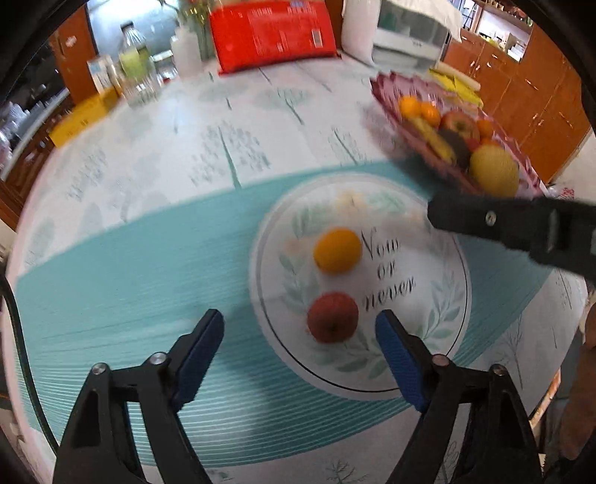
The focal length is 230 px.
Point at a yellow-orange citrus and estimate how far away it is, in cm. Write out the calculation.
Pixel: (337, 250)
Opposite edges: (316, 265), (358, 237)
Size in pixels = √((358 - 316)² + (265 - 237)²) = 50 px
Physical size ≈ 3.7 cm
Distance = focal length × physical size / size in pixels = 230 × 3.7 / 50 = 17.0 cm
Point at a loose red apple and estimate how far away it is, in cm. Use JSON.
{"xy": [332, 317], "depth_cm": 13.2}
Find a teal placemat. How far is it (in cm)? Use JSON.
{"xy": [112, 298], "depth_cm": 15.4}
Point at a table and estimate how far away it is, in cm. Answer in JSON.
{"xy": [157, 156], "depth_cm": 22.9}
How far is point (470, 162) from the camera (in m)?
0.184
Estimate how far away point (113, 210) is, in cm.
19.4
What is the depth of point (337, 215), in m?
0.199
